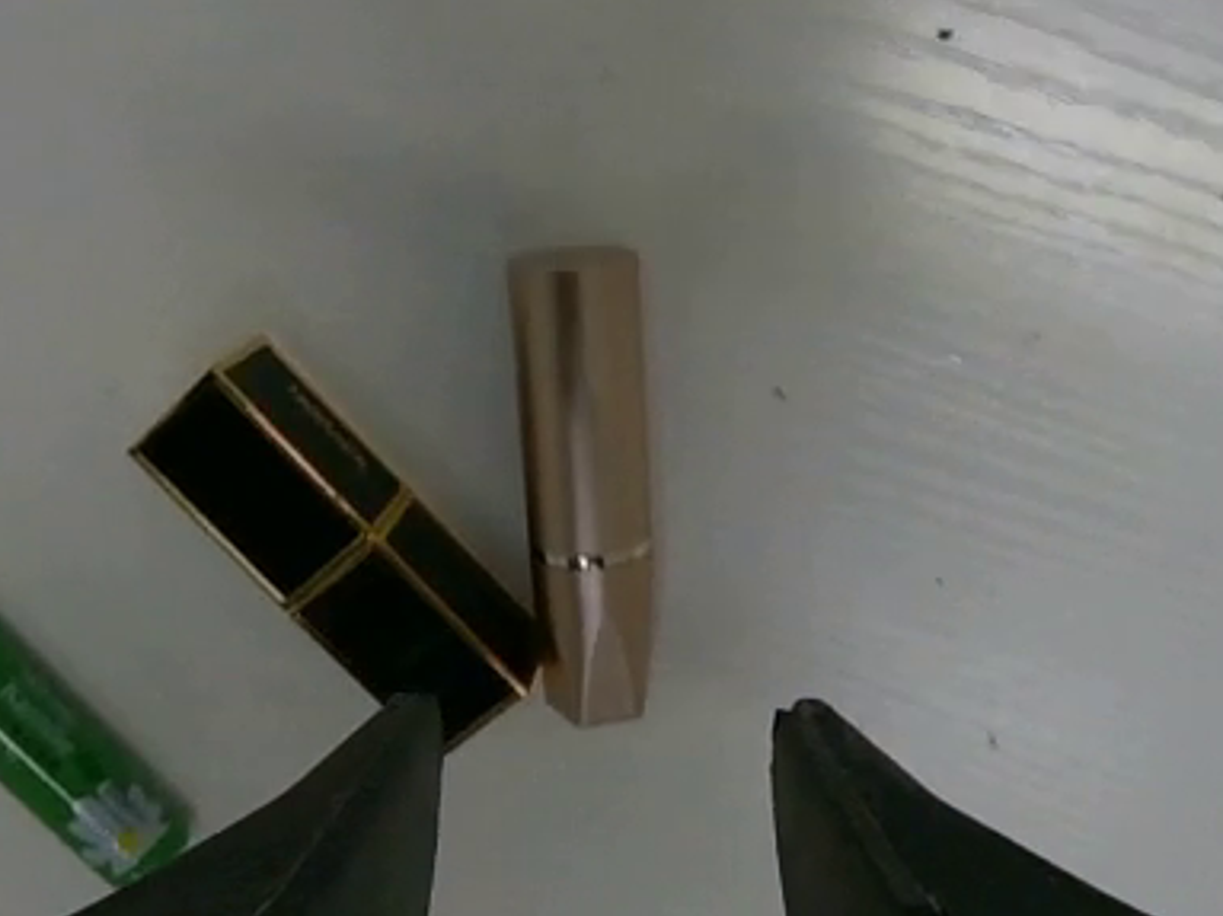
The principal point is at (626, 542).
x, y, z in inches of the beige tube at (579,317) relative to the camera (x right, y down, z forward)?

(-0.3, -1.3, 7.5)

